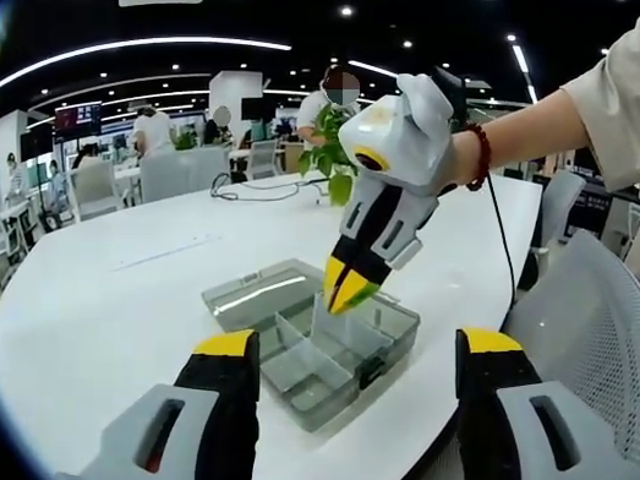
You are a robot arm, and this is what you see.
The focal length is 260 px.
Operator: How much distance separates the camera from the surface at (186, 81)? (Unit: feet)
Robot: Approximately 15.2 feet.
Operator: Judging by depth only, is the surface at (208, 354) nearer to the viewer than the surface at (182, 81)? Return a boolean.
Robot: True
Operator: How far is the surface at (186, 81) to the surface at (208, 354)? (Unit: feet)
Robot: Approximately 21.8 feet.
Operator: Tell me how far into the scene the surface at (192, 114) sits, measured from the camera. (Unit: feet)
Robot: Approximately 17.1 feet.
